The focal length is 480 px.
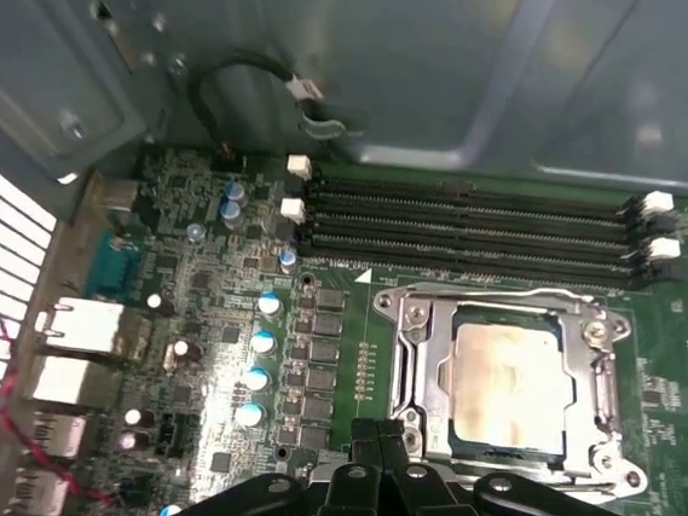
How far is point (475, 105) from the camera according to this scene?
0.584 ft

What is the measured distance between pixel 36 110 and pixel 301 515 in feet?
0.414

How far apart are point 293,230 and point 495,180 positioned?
93 mm

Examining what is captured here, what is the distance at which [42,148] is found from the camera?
0.473 feet

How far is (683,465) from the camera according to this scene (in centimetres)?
17.2

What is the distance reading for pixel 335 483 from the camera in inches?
4.15

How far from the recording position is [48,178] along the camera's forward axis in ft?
0.514

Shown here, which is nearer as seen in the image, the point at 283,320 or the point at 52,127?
the point at 52,127

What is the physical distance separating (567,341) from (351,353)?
0.270ft

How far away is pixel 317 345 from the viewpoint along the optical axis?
181mm

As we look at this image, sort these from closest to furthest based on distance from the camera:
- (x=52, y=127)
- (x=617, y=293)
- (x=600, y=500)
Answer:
1. (x=52, y=127)
2. (x=600, y=500)
3. (x=617, y=293)

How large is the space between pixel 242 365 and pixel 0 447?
78 mm

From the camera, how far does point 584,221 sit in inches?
8.00

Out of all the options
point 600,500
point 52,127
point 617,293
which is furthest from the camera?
point 617,293

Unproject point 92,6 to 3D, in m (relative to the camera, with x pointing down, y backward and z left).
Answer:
(-0.067, -0.127, 0.067)

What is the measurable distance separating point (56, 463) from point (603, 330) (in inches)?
7.94

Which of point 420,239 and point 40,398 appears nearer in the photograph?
point 40,398

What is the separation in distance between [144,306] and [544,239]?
6.54 inches

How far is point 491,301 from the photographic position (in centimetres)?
19.0

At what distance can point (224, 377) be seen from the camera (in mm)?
182

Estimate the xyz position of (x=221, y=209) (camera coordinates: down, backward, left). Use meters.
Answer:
(-0.020, -0.198, 0.050)

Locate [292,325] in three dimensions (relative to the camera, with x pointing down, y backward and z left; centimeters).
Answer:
(2.7, -18.9, 2.0)

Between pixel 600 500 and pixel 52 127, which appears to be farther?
pixel 600 500
